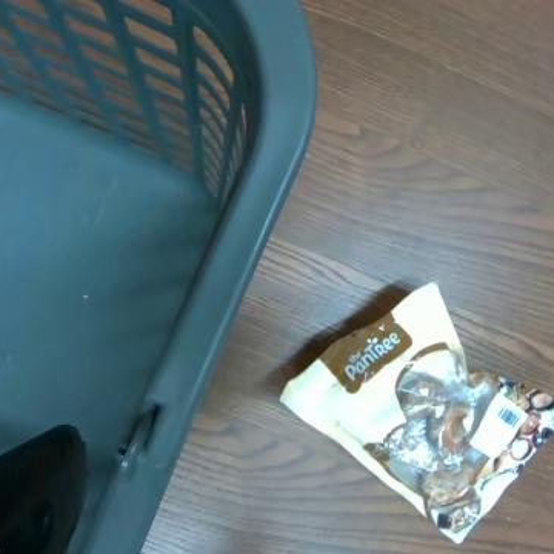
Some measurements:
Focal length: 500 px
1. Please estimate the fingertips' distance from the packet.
~34.2 cm
